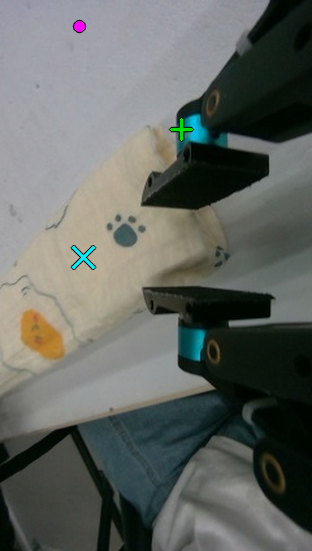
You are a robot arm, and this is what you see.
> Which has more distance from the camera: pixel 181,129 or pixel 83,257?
pixel 83,257
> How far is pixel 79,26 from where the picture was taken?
5.5 inches
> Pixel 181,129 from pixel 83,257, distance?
3.7 inches
